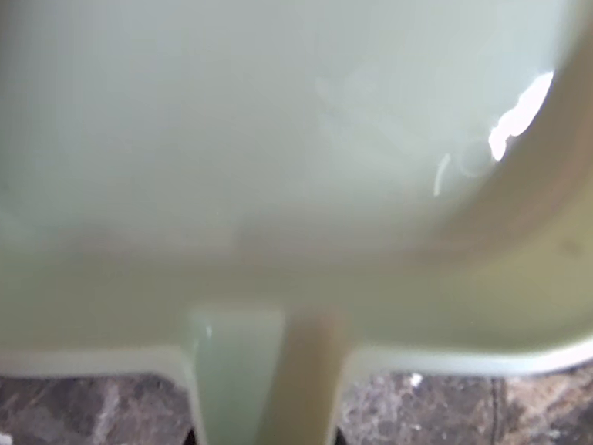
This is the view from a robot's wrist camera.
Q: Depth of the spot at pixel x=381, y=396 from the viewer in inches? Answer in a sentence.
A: Looking through the camera, the spot at pixel x=381, y=396 is about 4.9 inches away.
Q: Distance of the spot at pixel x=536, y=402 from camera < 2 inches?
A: no
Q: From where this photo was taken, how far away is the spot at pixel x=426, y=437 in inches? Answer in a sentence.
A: From the viewpoint of this photo, the spot at pixel x=426, y=437 is 5.1 inches away.
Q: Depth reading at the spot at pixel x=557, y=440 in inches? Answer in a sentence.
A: The spot at pixel x=557, y=440 lies at roughly 5.2 inches from the camera.
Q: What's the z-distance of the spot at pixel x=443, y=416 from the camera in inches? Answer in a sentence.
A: Looking through the camera, the spot at pixel x=443, y=416 is about 5.0 inches away.
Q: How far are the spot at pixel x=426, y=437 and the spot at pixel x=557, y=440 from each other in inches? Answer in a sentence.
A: The distance from the spot at pixel x=426, y=437 to the spot at pixel x=557, y=440 is 1.2 inches.
